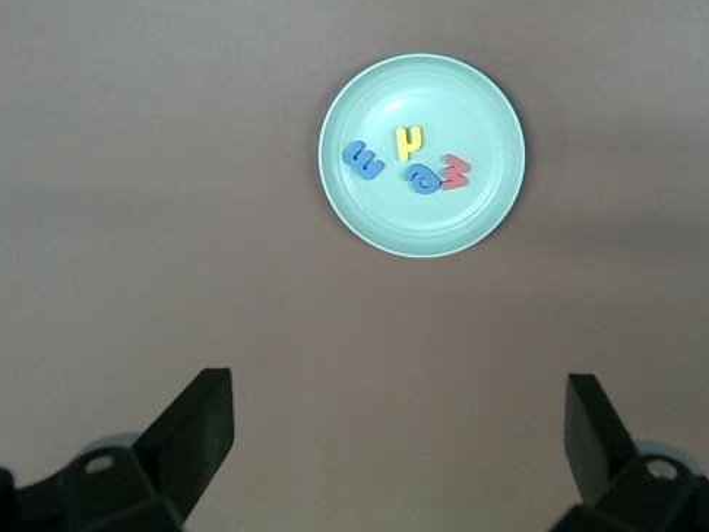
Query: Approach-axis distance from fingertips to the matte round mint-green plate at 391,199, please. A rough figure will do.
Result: 0.42 m.
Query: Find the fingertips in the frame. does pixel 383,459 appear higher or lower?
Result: Lower.
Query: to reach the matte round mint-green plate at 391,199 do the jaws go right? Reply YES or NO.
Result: NO.
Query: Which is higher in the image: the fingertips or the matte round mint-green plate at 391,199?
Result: The matte round mint-green plate at 391,199.
